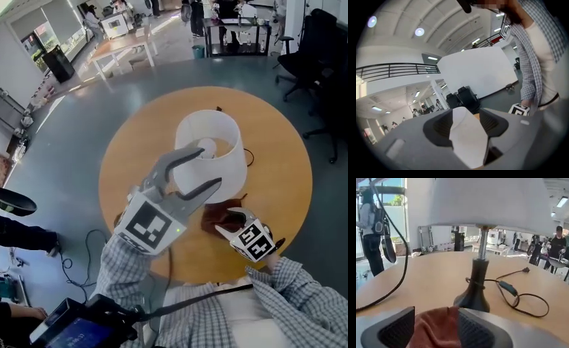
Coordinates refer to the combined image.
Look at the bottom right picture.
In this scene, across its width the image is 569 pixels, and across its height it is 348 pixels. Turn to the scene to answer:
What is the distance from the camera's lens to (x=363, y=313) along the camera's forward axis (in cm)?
12.9

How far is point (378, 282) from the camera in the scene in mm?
260

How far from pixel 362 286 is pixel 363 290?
1.20 inches

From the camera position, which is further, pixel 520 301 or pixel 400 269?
pixel 400 269

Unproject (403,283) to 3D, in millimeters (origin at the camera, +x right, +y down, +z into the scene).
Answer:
(-208, 77, 282)

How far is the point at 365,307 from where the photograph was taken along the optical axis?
0.472 feet

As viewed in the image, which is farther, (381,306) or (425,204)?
(425,204)

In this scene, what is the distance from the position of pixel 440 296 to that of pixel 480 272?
13.7 cm

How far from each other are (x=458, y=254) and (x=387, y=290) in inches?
21.88

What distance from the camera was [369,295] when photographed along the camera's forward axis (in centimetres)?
18.8

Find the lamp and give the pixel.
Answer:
(482, 219)

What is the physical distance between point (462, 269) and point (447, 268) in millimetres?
74

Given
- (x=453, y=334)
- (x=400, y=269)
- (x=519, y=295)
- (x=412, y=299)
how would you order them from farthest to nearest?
(x=400, y=269) → (x=519, y=295) → (x=412, y=299) → (x=453, y=334)

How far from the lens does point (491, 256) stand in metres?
0.72

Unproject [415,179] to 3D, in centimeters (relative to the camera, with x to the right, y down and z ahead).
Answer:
(-157.9, -327.2, 256.4)

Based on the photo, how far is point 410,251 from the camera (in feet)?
10.91

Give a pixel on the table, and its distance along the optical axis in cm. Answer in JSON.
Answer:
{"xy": [426, 272], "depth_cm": 39.0}

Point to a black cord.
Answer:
(522,297)

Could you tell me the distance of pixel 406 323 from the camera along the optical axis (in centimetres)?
6.2

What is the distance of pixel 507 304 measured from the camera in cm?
24.5
